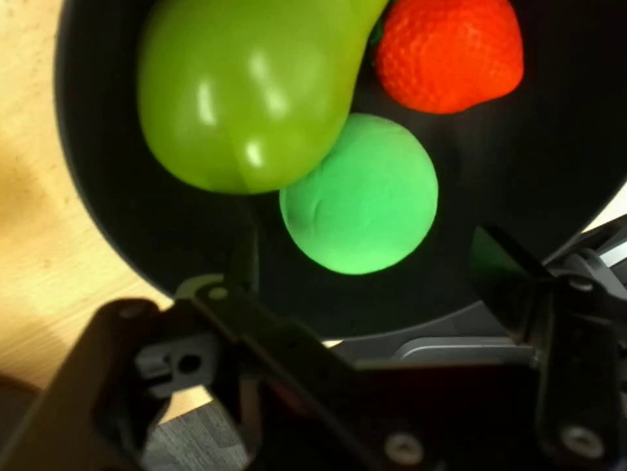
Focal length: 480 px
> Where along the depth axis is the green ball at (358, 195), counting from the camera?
approximately 15.9 cm
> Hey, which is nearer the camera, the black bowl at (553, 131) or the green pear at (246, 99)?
the green pear
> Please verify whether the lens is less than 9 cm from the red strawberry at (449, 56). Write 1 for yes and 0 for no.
0
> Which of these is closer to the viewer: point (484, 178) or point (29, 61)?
point (29, 61)
